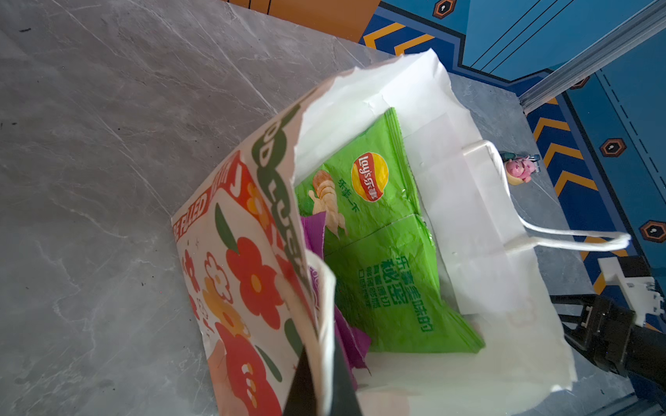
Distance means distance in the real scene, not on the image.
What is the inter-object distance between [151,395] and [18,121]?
31.8cm

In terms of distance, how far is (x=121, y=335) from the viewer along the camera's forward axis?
0.858ft

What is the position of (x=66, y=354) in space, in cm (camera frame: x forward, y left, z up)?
(24.1, 25.3, -13.0)

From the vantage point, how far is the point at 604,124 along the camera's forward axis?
26.67 inches

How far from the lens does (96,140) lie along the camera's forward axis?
0.993 feet

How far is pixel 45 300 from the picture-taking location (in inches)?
9.67

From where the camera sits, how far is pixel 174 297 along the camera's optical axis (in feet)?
0.951

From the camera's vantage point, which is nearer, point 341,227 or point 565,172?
point 341,227

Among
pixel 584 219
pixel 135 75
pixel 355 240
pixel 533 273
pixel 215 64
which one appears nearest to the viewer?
pixel 533 273

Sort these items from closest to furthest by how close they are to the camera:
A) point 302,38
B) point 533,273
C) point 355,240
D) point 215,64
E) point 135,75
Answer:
point 533,273, point 355,240, point 135,75, point 215,64, point 302,38

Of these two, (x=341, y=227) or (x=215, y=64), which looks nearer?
(x=341, y=227)

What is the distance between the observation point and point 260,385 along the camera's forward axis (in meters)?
0.165

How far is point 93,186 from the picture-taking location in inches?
11.35

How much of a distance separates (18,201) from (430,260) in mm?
405

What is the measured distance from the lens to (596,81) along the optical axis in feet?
2.277

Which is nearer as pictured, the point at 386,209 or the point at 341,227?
the point at 386,209

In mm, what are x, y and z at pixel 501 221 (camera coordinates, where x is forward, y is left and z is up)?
(180, -112, -8)

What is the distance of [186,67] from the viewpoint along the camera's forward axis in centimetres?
37.9

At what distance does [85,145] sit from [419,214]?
0.379 metres

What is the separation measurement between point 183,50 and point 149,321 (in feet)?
1.177

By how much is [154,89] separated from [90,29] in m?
0.115

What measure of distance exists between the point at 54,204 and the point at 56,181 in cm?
2.6

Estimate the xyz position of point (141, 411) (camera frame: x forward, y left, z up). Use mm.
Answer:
(252, 186, -185)
